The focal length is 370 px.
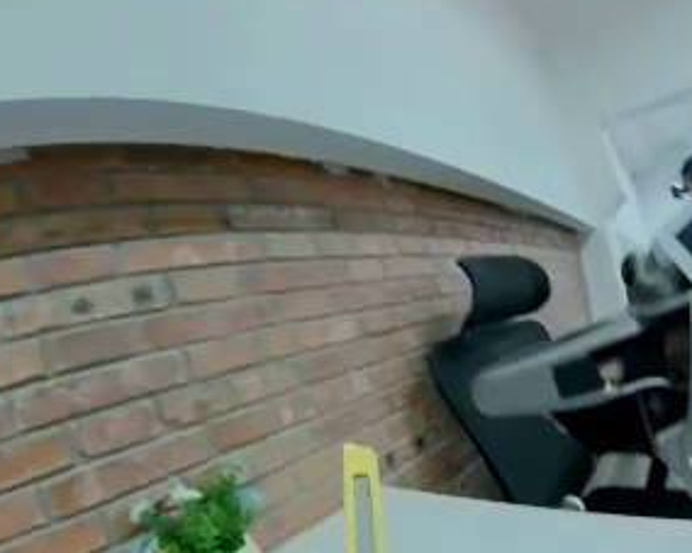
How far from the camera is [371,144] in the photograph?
0.787 m

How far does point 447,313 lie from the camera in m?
1.020

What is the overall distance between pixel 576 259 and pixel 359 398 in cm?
203.8

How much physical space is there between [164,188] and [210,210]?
8.6 centimetres

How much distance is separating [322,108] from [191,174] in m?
0.262

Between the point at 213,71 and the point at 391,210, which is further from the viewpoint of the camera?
the point at 391,210

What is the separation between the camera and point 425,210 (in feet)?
3.627

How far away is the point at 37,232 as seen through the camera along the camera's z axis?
0.458 metres

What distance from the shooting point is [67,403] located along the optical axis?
404 millimetres

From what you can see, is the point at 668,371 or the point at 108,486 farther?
the point at 108,486

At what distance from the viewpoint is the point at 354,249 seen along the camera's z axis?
0.854 meters

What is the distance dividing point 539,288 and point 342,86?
0.714 metres

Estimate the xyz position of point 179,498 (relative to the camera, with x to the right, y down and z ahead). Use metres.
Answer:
(-0.212, 0.258, 0.372)

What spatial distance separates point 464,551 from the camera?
14.48 inches

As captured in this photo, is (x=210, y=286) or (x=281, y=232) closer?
(x=210, y=286)

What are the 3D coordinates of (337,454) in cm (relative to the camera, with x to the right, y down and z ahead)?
(-1.9, 33.5, 64.0)

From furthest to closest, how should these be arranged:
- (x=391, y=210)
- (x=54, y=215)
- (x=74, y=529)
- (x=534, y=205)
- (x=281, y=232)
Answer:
(x=534, y=205)
(x=391, y=210)
(x=281, y=232)
(x=54, y=215)
(x=74, y=529)

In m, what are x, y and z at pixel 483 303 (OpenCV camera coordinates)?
(0.317, 0.052, 0.826)

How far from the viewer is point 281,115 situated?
2.047ft

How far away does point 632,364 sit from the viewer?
159mm

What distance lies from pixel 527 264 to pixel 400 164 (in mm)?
438

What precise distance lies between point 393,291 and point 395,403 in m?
0.272

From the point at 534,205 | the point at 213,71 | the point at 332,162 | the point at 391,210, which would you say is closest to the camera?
the point at 213,71
